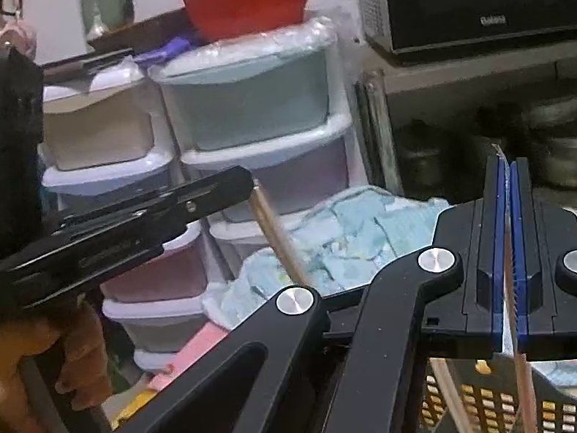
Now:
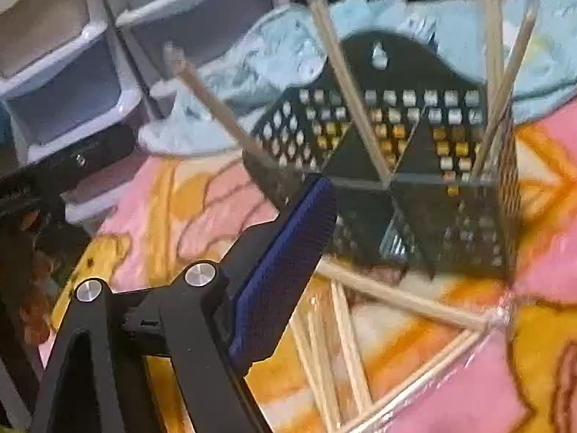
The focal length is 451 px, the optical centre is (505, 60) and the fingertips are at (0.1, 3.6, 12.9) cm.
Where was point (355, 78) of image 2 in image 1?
[454, 370]
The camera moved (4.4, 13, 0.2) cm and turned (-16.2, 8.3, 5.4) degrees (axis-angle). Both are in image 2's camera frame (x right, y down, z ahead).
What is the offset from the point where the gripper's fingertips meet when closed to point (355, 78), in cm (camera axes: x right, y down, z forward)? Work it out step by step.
Match in image 1: (454, 370)
Lens distortion: too large to triangulate
Depth by eye ≈ 29.8 cm
Right of the camera ≈ -10.3 cm
Down from the camera ≈ 1.2 cm
From the fingertips = (right, down, depth) − fingertips = (-10.3, 1.2, 29.8) − (0.1, 3.6, 12.9) = (-10.4, -2.4, 16.9) cm
Between the fingers? no
